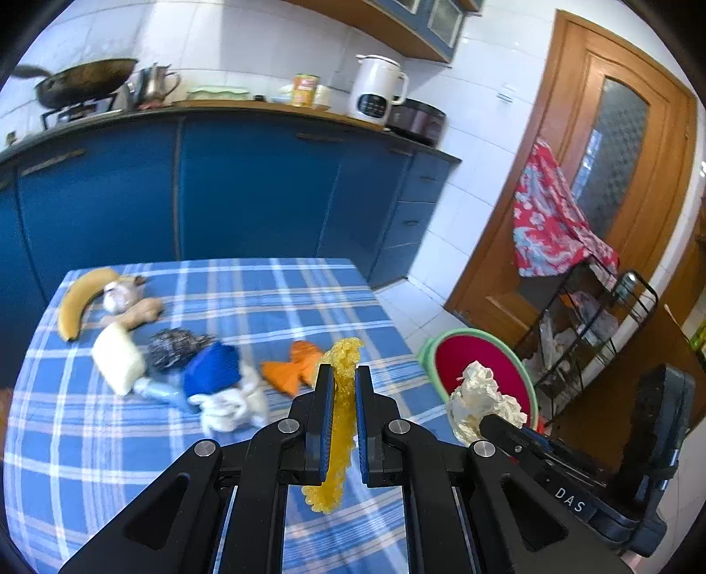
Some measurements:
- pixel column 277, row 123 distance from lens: 52.7 cm
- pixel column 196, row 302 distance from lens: 32.9 cm
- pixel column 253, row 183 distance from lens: 59.6 cm
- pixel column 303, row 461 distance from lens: 6.4 cm
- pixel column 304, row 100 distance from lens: 64.1 cm
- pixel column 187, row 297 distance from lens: 33.0 cm
